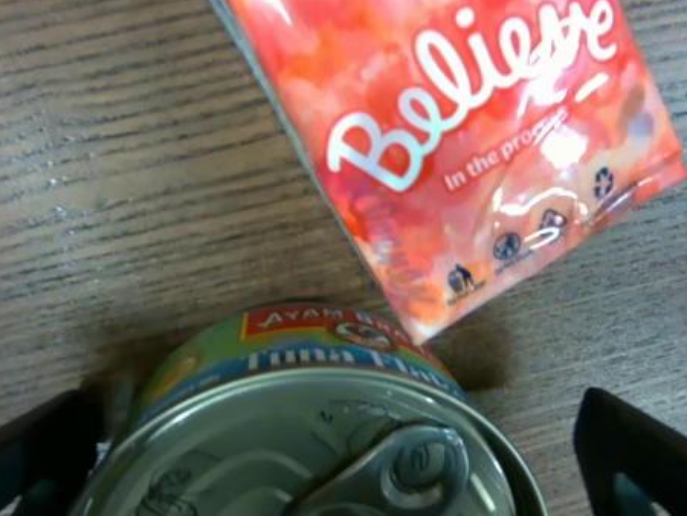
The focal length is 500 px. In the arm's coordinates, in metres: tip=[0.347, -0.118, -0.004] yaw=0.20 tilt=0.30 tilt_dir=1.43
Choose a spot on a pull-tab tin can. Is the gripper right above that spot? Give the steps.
Pull-tab tin can: at (306, 417)
Where the gripper would land: (329, 417)
Offset right in the image ≈ -0.006 m
Offset up in the image ≈ 0.011 m
Image right, in the arm's axes = (cos(yaw), sin(yaw)) = (cos(0.20), sin(0.20)) = (0.980, 0.199)
Image up, in the arm's axes = (-sin(yaw), cos(yaw)) = (-0.199, 0.980)
Move = offset right × image right + offset up × image up = -0.006 × (0.980, 0.199) + 0.011 × (-0.199, 0.980) = (-0.008, 0.010) m
Target = tip + move = (0.347, -0.118) + (-0.008, 0.010) = (0.339, -0.108) m
Length of the move = √((-0.008)² + 0.010²) = 0.013 m
Lined up (within 0.02 m)? 0.013 < 0.02, so yes
